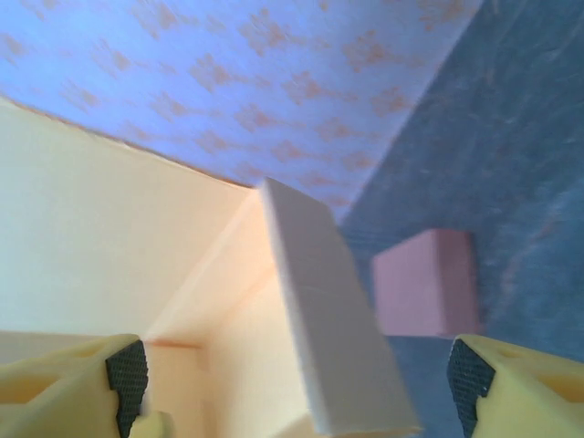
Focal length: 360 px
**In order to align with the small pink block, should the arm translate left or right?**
right

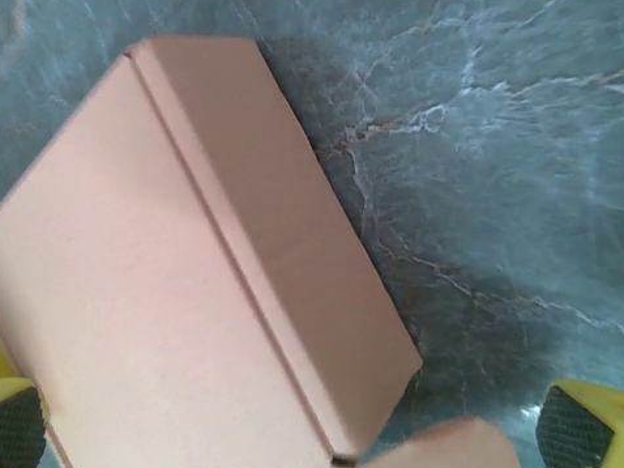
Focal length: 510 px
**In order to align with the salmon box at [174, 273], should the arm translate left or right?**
left

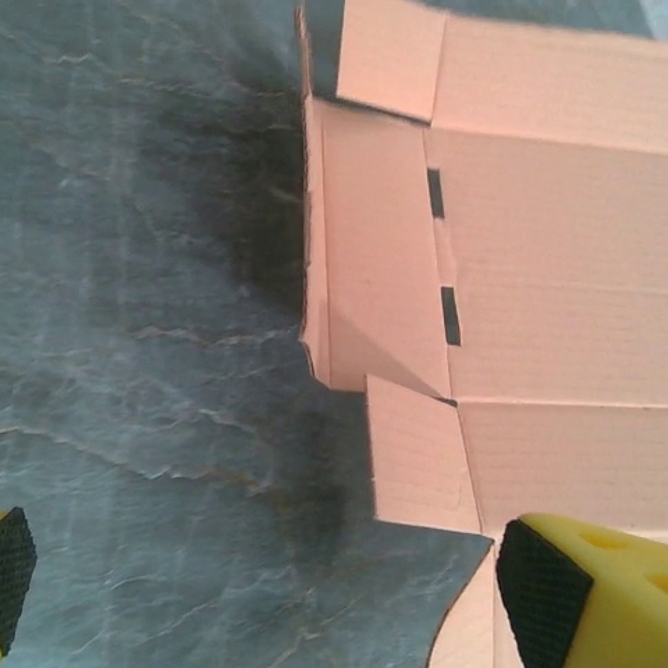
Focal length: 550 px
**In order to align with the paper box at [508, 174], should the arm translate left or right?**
right

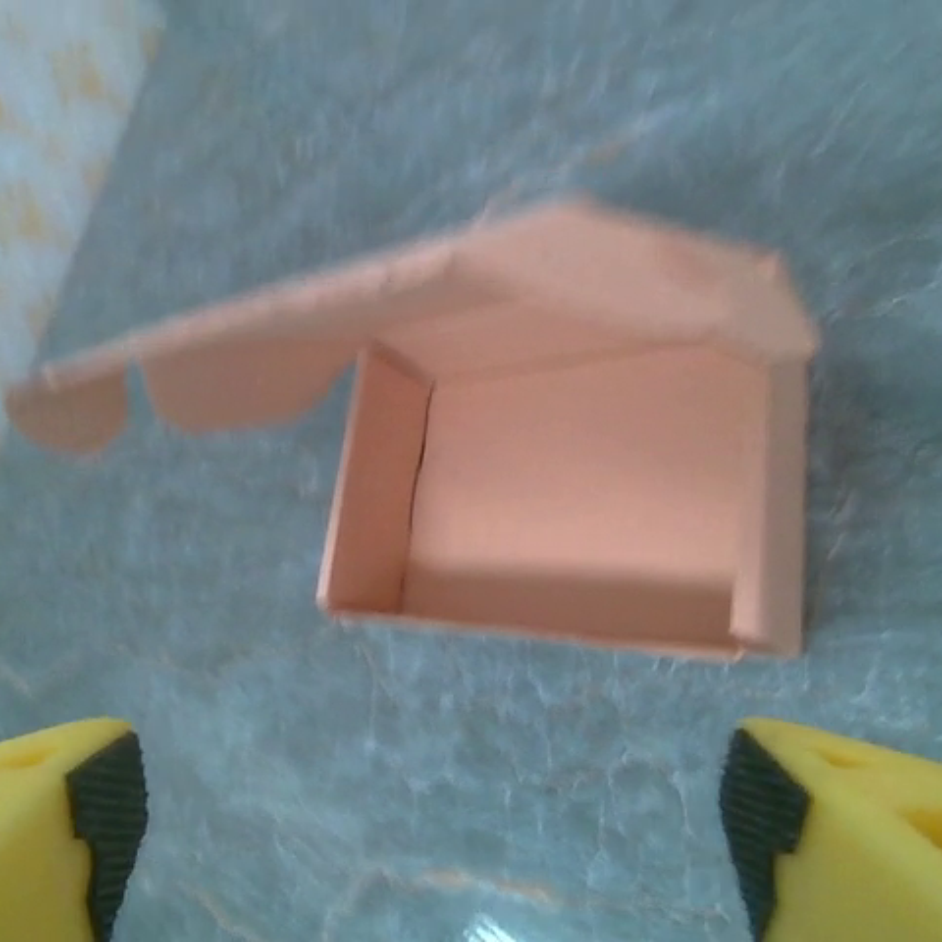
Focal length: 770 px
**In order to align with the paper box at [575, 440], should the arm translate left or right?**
right

